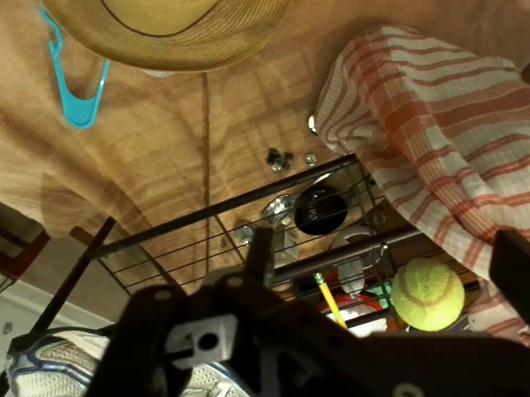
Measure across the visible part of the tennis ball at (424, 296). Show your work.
Real span ≈ 6.2 cm
Edges: (398, 315), (456, 274)
Span in pixels = √((456 − 398)² + (315 − 274)²) = 71 px
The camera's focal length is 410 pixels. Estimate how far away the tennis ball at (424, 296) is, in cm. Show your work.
Distance = focal length × real span ÷ span in pixels = 410 × 6.2 ÷ 71 = 35.8 cm
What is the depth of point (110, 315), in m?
1.906
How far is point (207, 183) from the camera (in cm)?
67.5
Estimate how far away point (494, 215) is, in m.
0.321
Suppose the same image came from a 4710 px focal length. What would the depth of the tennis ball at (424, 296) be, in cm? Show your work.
Distance = focal length × real span ÷ span in pixels = 4710 × 6.2 ÷ 71 = 411.3 cm
